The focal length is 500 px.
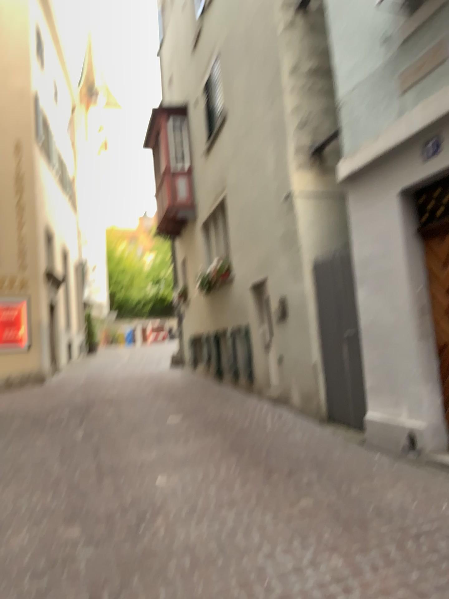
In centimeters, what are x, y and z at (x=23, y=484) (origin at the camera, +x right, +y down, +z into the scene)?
(-180, 166, 450)

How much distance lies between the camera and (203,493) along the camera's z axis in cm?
405

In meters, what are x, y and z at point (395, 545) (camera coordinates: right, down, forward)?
(0.99, 1.44, 2.94)

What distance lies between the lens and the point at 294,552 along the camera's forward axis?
2965mm

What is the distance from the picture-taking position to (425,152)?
427 centimetres

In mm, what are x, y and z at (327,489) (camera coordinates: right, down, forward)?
(790, 1480, 3910)

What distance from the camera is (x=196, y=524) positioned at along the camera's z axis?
3.49 metres

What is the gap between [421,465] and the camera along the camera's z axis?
429 centimetres

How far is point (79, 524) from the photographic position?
363cm

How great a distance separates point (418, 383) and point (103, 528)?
2849 millimetres

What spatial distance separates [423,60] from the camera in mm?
4219

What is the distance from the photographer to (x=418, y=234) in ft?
14.9

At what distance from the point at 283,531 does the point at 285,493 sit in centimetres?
65

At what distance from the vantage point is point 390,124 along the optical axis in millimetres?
4551
